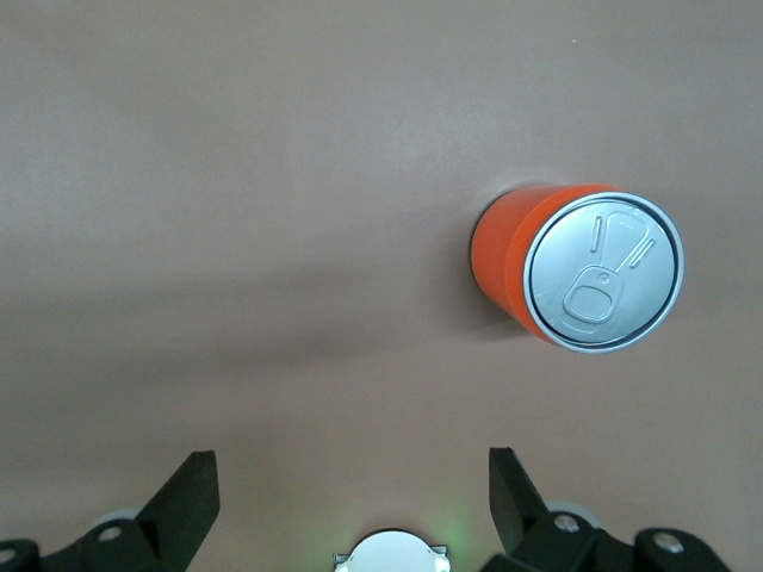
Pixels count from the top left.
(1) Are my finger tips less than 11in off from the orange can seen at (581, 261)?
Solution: no
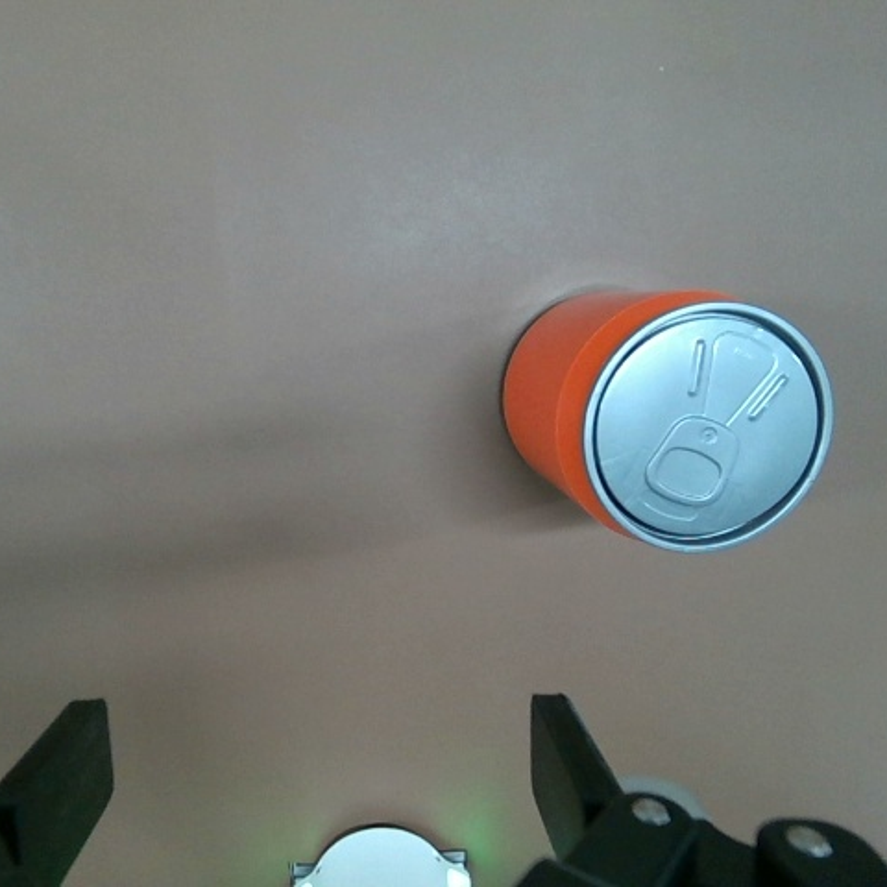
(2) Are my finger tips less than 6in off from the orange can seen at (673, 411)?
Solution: no
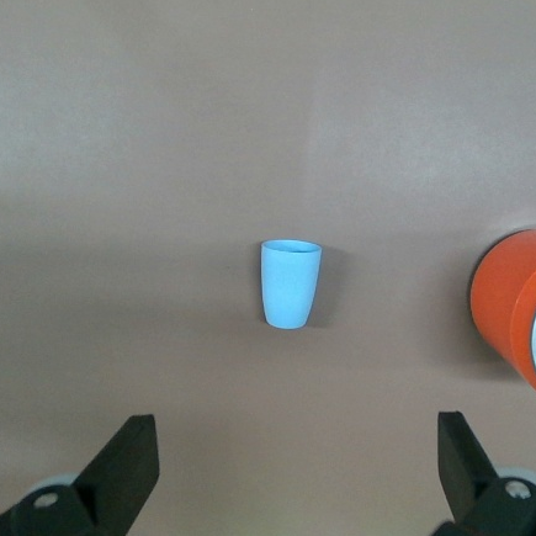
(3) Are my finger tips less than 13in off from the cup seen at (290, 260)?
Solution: no
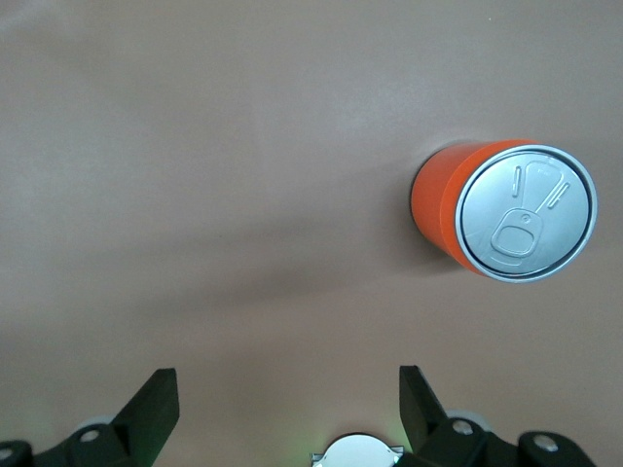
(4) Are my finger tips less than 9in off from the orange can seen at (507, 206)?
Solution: no
